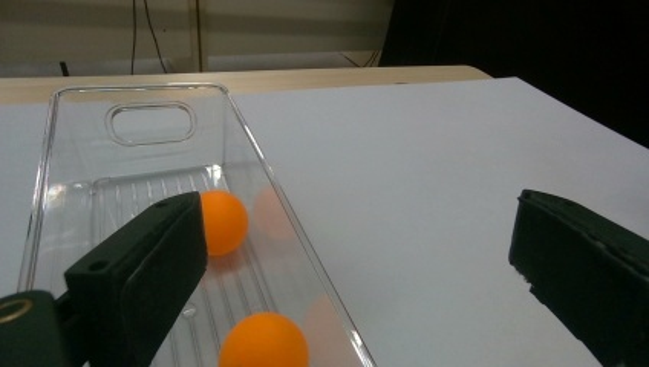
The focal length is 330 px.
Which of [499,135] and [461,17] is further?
[461,17]

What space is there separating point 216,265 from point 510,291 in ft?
0.68

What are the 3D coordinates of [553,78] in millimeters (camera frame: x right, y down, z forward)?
(670, -308, 966)

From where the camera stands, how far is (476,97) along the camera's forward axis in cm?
50.2

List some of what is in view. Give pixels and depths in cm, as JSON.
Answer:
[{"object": "oval handle cutout", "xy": [152, 124], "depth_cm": 30.1}]

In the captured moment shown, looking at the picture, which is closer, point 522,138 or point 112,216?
point 112,216

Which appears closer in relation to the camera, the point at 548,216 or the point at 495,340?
the point at 548,216

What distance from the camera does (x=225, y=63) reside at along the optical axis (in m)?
1.44

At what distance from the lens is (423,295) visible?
0.730ft

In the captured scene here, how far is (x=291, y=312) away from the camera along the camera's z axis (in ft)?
0.64

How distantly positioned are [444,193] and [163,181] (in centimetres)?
24.4

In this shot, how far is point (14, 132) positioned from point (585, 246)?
359 millimetres

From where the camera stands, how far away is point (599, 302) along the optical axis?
0.06 m

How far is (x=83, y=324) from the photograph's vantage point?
57 millimetres

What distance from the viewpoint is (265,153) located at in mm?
302

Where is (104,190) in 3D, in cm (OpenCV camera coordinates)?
(-15.7, 0.5, 23.6)

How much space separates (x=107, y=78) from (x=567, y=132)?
61.1 cm

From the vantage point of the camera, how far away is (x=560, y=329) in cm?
22.4
